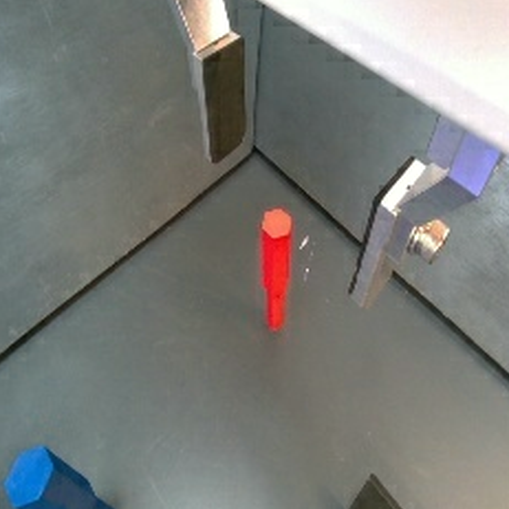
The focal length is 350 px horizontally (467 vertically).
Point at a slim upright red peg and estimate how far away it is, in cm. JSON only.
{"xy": [276, 265], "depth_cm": 26.0}
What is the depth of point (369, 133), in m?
0.36
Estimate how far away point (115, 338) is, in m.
0.32
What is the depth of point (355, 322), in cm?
32.8
